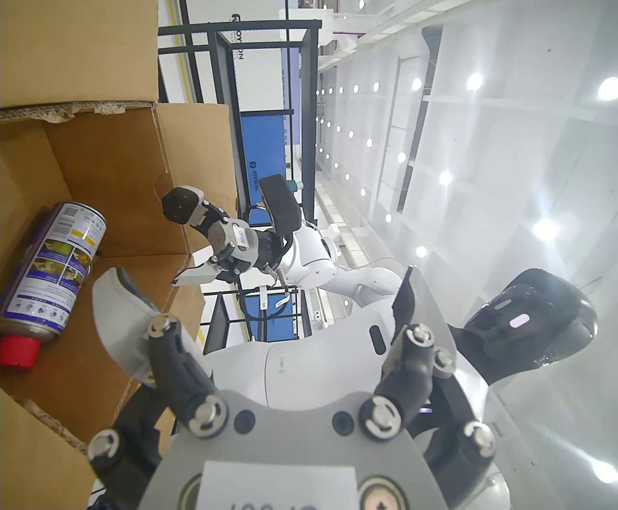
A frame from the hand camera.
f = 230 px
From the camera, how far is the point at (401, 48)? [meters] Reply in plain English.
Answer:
The depth of the point at (401, 48) is 4.32 meters.
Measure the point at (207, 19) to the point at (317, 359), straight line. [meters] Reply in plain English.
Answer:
The estimated distance from the point at (317, 359) to the point at (207, 19) is 3.18 meters.
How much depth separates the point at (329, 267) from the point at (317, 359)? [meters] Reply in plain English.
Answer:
The camera's distance to the point at (317, 359) is greater than its distance to the point at (329, 267) by 0.13 meters.
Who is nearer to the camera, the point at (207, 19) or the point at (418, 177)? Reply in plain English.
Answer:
When the point at (207, 19) and the point at (418, 177) are compared by distance to the camera, the closer is the point at (207, 19).
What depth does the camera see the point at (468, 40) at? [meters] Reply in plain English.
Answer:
The depth at the point at (468, 40) is 3.28 meters.
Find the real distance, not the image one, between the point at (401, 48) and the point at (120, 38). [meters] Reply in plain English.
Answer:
The direct distance between the point at (401, 48) and the point at (120, 38) works out to 6.18 meters.
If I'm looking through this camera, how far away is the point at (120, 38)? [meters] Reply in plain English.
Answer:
The photo places the point at (120, 38) at a depth of 0.18 meters.
